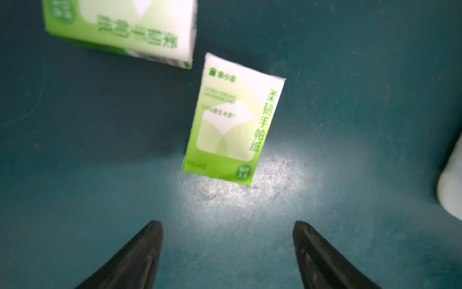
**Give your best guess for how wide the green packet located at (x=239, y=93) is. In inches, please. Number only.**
1.9

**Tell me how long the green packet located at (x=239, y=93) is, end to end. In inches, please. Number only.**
2.7

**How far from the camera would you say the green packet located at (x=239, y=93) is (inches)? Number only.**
3.9

